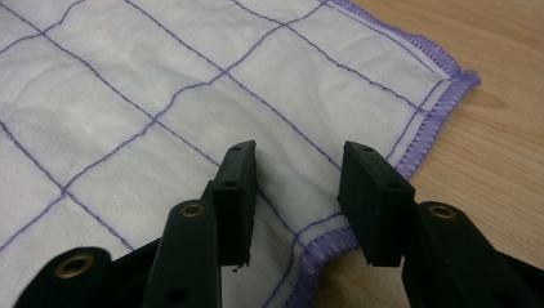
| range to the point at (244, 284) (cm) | 9.7 |
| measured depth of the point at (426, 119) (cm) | 12.9 |
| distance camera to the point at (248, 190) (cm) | 7.9 |
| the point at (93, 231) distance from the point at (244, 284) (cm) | 6.0 |
